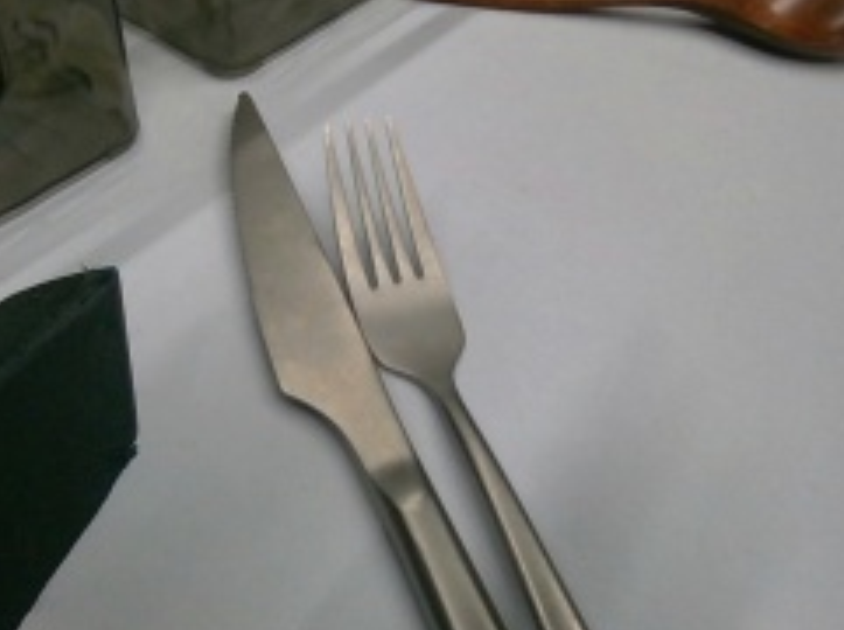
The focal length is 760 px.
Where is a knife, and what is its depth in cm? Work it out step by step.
Position in the image: (323, 365)
Edge pixels: (312, 410), (381, 377)
Size in the image = √((381 - 312)² + (410 - 377)²) = 76 px
Actual size ≈ 1.6 cm
Distance from the camera = focal length × actual size / size in the image = 760 × 1.6 / 76 = 16.0 cm
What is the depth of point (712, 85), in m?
0.262
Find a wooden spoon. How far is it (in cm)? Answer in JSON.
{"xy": [817, 22], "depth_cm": 27.2}
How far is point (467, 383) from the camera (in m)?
0.173
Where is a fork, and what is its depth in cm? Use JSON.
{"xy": [393, 281], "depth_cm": 19.1}
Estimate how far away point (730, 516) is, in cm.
15.8
